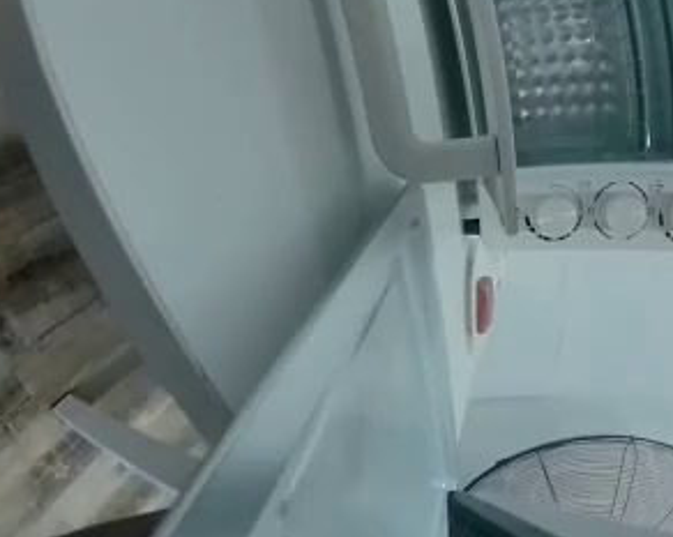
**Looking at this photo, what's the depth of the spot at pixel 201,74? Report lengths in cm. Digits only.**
8.4

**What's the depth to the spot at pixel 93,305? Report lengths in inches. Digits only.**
26.7

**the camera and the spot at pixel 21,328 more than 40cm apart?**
yep

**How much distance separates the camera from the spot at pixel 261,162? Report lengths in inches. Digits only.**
4.0

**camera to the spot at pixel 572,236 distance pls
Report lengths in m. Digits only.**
0.296

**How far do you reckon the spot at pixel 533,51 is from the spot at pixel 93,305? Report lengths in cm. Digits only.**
92.9

